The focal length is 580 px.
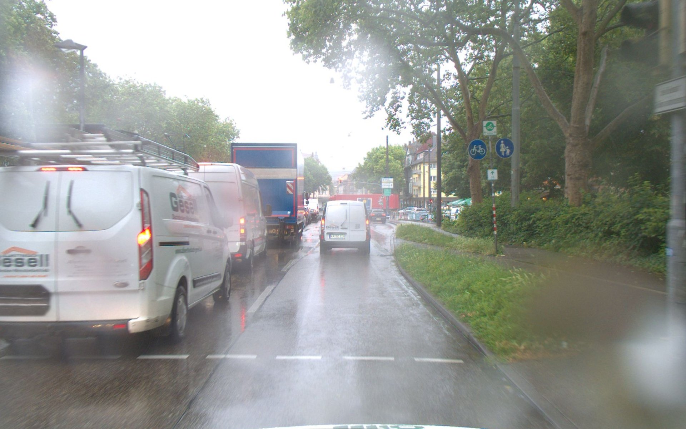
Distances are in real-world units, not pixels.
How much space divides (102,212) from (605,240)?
42.2 ft

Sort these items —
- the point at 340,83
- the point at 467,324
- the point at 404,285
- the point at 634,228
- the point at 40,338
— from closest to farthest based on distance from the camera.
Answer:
the point at 40,338
the point at 467,324
the point at 404,285
the point at 634,228
the point at 340,83

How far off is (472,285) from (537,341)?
295cm

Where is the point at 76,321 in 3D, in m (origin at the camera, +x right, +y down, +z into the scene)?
(-2.69, 1.04, 5.72)

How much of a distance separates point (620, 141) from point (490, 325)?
2905 cm

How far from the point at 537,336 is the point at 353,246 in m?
13.2

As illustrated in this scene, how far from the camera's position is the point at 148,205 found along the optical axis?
590 centimetres

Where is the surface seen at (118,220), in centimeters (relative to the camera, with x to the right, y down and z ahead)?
(-230, 8, 577)

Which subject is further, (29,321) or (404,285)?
(404,285)

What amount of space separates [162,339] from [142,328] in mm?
242

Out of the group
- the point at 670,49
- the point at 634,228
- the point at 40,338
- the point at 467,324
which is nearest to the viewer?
the point at 670,49

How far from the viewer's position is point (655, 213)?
12.5 m

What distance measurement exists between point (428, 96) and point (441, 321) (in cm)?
2747

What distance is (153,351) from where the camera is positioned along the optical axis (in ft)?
19.8

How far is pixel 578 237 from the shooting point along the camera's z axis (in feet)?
55.0

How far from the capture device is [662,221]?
39.3 ft

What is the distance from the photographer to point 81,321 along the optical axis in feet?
18.7

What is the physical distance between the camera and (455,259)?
1216 cm

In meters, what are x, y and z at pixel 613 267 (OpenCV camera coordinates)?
(5.84, 1.20, 12.71)

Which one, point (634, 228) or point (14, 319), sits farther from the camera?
point (634, 228)

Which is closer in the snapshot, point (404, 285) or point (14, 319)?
point (14, 319)

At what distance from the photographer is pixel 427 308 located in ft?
29.9

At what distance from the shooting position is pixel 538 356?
5.94 metres
